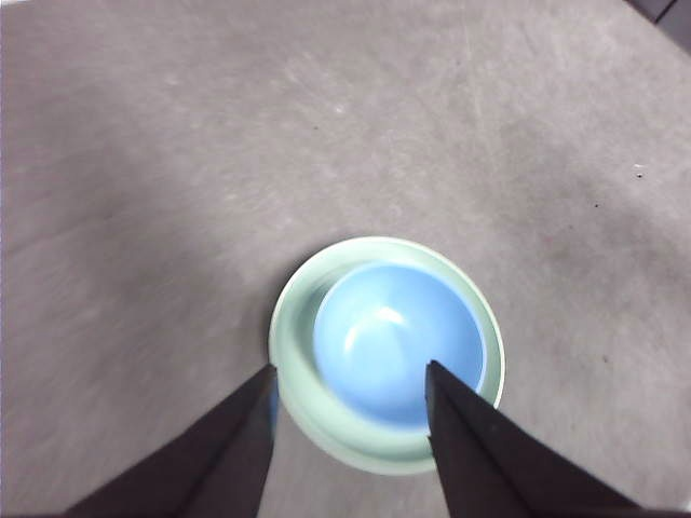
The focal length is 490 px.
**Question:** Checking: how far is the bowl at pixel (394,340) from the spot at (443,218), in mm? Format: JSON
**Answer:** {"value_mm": 148}

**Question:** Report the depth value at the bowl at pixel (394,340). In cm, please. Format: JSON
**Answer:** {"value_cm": 43.2}

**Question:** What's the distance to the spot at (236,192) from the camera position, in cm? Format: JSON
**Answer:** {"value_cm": 47.1}

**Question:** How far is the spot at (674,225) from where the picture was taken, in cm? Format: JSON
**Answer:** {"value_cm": 57.4}

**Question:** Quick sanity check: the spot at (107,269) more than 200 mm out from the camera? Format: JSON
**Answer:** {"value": true}

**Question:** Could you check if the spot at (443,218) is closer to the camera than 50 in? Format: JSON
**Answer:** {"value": true}

